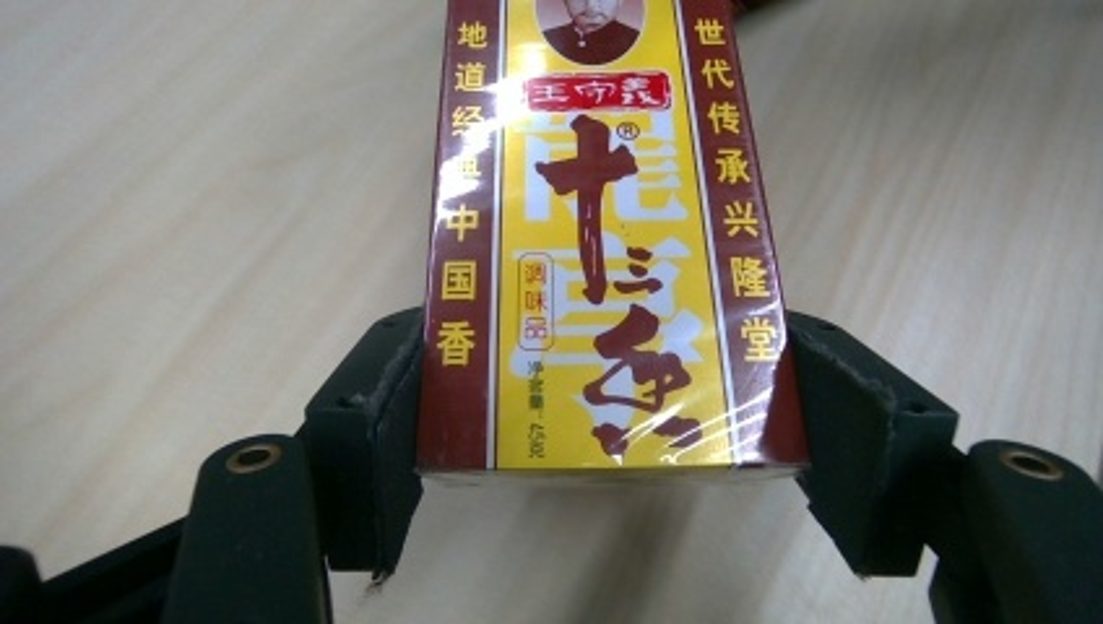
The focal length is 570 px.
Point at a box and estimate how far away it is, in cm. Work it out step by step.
Position in the image: (610, 365)
Opposite edges: (433, 239), (771, 239)
Size in pixels = 771 - 433 = 338 px
Actual size ≈ 5.0 cm
Distance from the camera = focal length × actual size / size in pixels = 570 × 5.0 / 338 = 8.4 cm
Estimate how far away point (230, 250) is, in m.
0.179
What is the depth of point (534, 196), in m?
0.086
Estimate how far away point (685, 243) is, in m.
0.083
